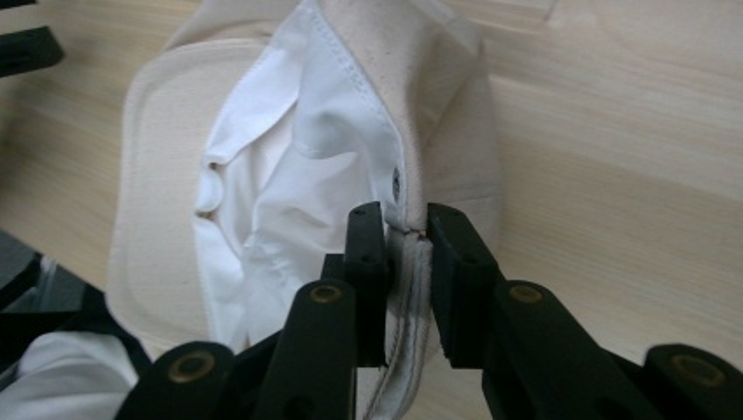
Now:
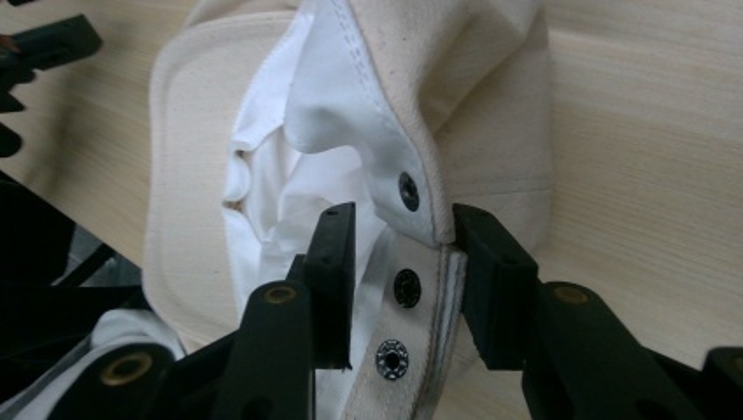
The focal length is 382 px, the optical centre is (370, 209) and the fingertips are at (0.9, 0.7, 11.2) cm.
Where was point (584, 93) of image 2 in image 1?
[507, 124]
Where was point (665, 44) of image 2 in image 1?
[564, 89]
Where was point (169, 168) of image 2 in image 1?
[139, 185]
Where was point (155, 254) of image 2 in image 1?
[120, 268]
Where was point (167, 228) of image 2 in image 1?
[134, 243]
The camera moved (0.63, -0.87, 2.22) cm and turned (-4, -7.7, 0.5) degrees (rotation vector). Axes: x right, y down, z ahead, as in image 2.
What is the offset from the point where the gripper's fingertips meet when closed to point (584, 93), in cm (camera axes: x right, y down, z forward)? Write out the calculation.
In image 1: (507, 124)
Lens distortion: small, but the parallax is too slight for a reliable depth
Depth by eye ≈ 15.0 cm
Right of the camera = (x - centre x) × depth / focal length = (584 - 370) × 15.0 / 382 = 8.4 cm
Down from the camera = (y - centre y) × depth / focal length = (93 - 209) × 15.0 / 382 = -4.6 cm
Offset = (right, down, depth) - fingertips = (8.4, -4.6, 15.0) - (0.9, 0.7, 11.2) = (7.5, -5.3, 3.8) cm
Between the fingers? no
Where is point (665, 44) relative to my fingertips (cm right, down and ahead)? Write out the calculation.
In image 1: (564, 89)
Lens distortion: small
Without the rotation = (564, 89) rotated by (4, 7.7, -0.5) degrees = (639, 45)
Shift in x = 639 - 665 = -26 px
Pixels from centre = 639 - 370 = 269 px
Depth = (focal length × move right - pixels from centre × move ahead) / shift = (382 × 0.63 - 269 × 2.22) / (-26) = (240.66 - 597.18) / (-26) = -356.52 / (-26) = 13.7 cm
Right of the camera = (x - centre x) × depth / focal length = (665 - 370) × 13.7 / 382 = 10.6 cm
Down from the camera = (y - centre y) × depth / focal length = (44 - 209) × 13.7 / 382 = -5.9 cm
Offset = (right, down, depth) - fingertips = (10.6, -5.9, 13.7) - (0.9, 0.7, 11.2) = (9.7, -6.6, 2.5) cm
Between the fingers? no
